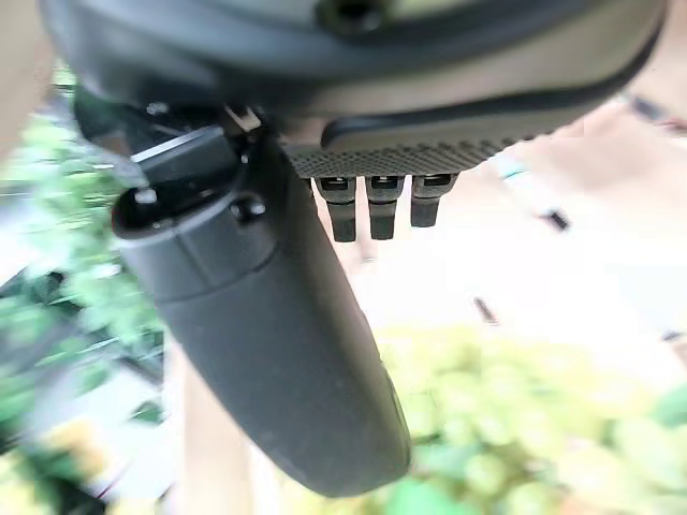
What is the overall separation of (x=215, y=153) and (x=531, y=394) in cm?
16.5

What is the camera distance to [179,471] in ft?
0.752

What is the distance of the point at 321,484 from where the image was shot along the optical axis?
8.6 centimetres

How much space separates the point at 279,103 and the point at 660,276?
232 millimetres

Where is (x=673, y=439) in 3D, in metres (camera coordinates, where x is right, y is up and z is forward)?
(0.141, -0.073, 0.132)

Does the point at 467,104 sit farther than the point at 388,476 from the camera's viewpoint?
No

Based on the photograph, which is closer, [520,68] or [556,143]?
[520,68]

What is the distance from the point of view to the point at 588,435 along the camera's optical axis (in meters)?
0.144

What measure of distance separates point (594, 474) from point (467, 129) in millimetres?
169

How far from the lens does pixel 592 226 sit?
21.4cm

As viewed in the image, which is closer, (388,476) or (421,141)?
(421,141)

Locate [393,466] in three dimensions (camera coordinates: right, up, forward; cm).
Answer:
(1.5, -5.7, 9.2)

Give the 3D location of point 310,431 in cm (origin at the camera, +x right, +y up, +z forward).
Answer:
(-0.7, -3.8, 7.4)

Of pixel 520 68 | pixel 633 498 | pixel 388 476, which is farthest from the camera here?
pixel 633 498

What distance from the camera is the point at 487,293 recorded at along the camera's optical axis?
0.808 feet

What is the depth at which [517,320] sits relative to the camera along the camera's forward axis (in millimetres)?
226

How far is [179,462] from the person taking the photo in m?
0.232

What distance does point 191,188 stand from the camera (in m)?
0.054

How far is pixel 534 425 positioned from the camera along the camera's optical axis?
0.144 meters

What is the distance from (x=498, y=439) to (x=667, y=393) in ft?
0.302

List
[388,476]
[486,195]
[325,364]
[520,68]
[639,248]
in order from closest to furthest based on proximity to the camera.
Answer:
[520,68] < [325,364] < [388,476] < [639,248] < [486,195]
